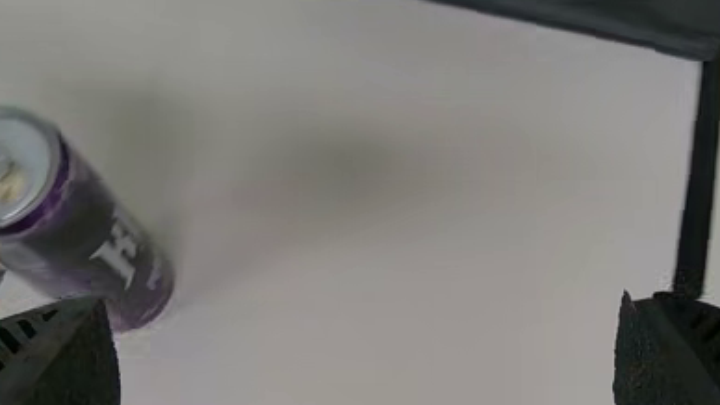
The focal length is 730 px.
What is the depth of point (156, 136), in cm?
45.6
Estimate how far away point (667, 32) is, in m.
0.479
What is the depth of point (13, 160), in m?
0.284
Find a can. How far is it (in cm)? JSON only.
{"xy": [2, 181], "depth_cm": 28.1}
